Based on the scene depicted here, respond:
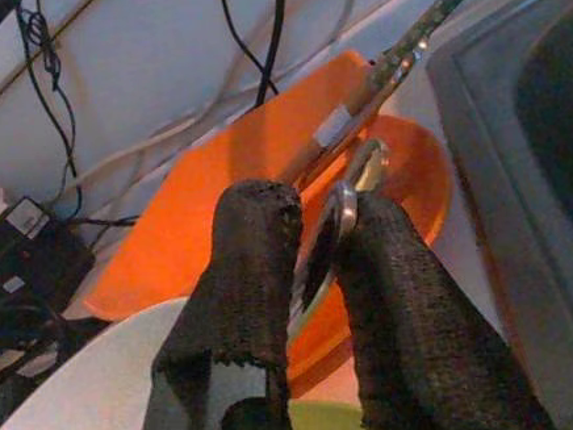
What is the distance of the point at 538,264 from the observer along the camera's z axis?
194mm

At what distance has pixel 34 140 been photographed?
55.4 cm

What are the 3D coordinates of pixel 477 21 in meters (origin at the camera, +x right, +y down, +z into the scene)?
(0.140, -0.142, 0.383)

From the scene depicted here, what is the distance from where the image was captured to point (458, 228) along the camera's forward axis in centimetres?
23.7

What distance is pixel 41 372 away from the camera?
432 mm

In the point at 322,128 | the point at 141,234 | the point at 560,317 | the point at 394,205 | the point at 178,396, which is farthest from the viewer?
the point at 141,234

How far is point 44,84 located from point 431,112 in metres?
0.38

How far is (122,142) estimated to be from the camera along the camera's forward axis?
538 millimetres

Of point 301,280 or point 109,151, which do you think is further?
point 109,151

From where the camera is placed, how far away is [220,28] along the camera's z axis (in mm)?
446

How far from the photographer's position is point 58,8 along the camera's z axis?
0.45 meters

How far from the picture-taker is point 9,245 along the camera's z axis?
1.735ft

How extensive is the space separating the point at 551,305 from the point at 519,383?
13.1cm

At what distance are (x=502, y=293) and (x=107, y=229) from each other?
481mm

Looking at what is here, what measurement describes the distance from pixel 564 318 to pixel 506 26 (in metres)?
0.24

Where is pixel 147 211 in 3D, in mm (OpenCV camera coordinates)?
(-96, -3, 362)

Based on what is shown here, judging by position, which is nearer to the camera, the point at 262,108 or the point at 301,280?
the point at 301,280
